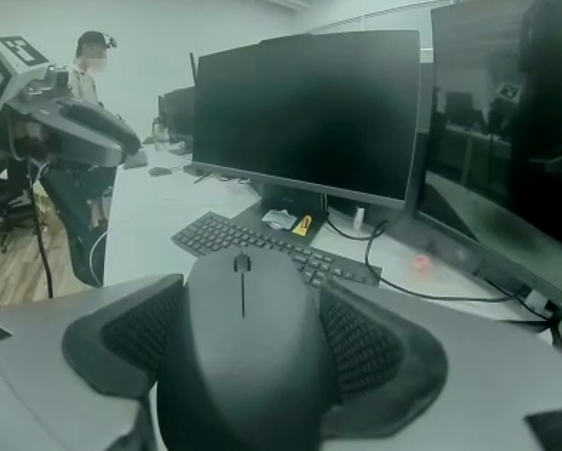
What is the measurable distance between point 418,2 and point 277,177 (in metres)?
3.175

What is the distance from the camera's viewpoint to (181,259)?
421mm

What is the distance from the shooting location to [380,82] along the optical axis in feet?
1.040

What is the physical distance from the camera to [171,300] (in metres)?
0.100

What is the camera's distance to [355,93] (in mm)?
342

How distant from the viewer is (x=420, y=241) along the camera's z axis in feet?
1.539

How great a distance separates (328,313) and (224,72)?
55.9 centimetres

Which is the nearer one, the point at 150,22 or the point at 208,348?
the point at 208,348

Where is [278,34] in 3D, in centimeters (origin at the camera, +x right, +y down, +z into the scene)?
(6.4, -315.4, 272.7)

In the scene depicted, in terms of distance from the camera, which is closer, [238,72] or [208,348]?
[208,348]

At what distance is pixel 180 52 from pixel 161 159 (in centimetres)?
221.0

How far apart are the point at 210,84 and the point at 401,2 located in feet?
10.306

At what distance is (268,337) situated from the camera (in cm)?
9.2

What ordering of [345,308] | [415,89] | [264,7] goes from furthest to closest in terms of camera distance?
[264,7] → [415,89] → [345,308]

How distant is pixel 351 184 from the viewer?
404 mm

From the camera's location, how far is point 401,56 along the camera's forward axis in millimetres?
284

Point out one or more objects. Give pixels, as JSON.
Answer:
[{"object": "computer mouse", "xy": [243, 407]}]

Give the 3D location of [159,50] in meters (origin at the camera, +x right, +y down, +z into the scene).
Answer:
(-1.578, -2.232, 1.919)
